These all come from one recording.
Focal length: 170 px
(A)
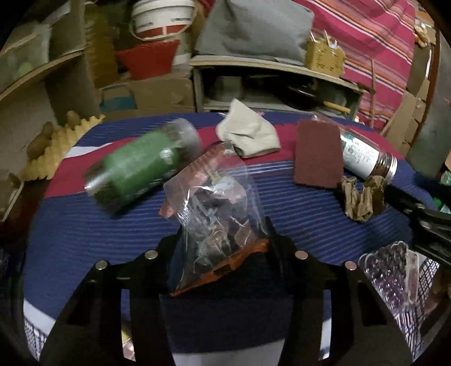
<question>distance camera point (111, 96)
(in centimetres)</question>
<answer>44.9</answer>
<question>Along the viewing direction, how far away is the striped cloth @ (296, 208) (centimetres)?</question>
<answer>17.0</answer>
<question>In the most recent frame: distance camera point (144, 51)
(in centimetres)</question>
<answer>40.3</answer>
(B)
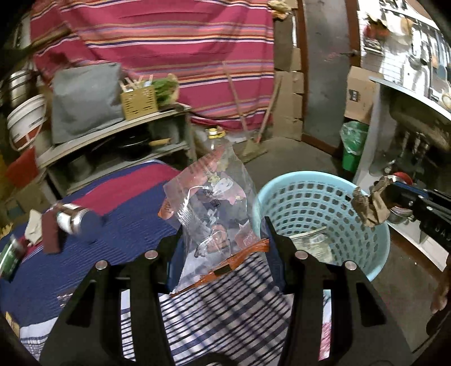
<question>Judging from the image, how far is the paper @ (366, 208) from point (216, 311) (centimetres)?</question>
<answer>19.3</answer>
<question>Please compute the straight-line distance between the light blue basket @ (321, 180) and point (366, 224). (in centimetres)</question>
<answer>20.2</answer>
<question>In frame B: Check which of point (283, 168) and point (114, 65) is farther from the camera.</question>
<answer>point (283, 168)</answer>
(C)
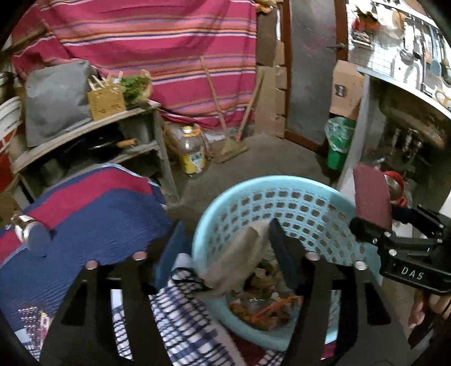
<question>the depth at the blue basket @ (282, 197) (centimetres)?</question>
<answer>29.0</answer>
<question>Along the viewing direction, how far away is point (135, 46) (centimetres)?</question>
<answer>69.8</answer>
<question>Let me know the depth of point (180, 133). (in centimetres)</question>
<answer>113.6</answer>
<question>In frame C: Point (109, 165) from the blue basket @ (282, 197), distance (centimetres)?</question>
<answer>39.4</answer>
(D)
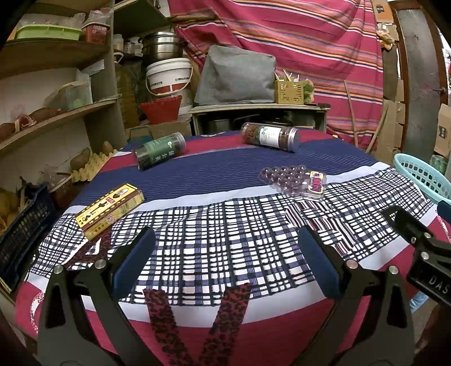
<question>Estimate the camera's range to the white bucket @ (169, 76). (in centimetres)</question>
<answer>86.5</answer>
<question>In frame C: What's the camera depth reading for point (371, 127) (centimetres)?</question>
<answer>84.4</answer>
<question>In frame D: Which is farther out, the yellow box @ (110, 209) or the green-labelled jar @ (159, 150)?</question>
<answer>green-labelled jar</answer>
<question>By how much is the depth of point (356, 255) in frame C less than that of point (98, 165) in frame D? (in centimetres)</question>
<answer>42.3</answer>
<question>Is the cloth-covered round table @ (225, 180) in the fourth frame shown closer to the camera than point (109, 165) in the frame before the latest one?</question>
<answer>yes</answer>
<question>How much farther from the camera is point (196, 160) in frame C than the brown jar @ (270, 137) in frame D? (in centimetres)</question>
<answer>68.3</answer>
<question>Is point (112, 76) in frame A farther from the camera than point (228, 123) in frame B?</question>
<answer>no</answer>
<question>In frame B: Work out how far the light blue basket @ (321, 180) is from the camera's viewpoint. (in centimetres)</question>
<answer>32.9</answer>
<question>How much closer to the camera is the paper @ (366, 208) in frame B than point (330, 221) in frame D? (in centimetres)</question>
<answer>4.7</answer>
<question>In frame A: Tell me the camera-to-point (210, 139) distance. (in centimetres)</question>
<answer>24.4</answer>
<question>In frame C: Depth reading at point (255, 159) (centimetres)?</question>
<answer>131.2</answer>
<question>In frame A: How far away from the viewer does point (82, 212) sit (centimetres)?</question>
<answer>15.6</answer>
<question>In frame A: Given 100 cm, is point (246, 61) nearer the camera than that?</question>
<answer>yes</answer>
